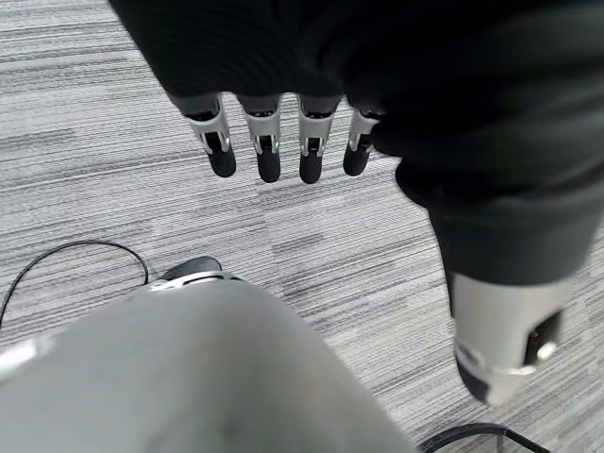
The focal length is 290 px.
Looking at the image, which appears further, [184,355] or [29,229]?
[29,229]

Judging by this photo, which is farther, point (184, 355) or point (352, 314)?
point (352, 314)

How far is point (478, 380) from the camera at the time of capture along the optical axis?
91 mm

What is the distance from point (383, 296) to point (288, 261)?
0.251 m

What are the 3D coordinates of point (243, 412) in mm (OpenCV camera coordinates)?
(-33, 88, 155)

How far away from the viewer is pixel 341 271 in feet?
2.229

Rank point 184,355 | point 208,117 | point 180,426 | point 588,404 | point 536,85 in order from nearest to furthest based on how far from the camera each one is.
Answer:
point 536,85
point 208,117
point 180,426
point 184,355
point 588,404

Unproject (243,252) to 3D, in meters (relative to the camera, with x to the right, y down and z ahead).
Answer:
(-0.135, 0.016, 0.613)

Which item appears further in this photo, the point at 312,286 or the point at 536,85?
the point at 312,286

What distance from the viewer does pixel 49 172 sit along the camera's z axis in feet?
1.681

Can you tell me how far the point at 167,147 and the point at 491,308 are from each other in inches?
24.49

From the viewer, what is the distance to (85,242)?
20.54 inches

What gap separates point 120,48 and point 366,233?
2.008 ft

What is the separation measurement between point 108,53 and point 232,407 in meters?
0.668

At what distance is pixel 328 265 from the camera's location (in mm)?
671

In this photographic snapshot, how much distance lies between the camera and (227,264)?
1.975 ft

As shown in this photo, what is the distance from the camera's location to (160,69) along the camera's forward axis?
0.078m

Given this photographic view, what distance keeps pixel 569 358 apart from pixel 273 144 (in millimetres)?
1146

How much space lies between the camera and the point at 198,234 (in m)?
0.586

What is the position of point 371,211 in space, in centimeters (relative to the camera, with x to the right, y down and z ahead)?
(15.2, -7.8, 70.2)

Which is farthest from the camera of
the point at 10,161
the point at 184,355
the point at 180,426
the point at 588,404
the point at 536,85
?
the point at 588,404

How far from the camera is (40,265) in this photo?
1.627ft
